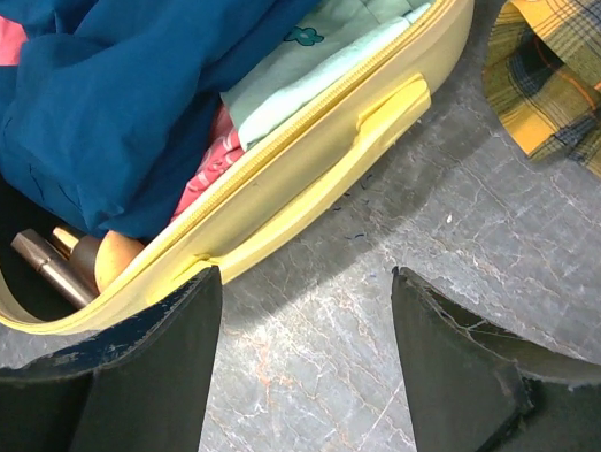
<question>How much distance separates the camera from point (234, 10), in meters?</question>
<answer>~0.217 m.</answer>
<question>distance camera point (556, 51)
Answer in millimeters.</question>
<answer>~236 mm.</answer>
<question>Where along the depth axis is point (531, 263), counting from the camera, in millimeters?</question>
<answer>~289 mm.</answer>
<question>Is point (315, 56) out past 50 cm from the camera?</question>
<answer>No.</answer>
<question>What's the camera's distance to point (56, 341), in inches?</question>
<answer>~16.5 in.</answer>
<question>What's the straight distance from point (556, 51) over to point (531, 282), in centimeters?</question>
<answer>~14.1 cm.</answer>
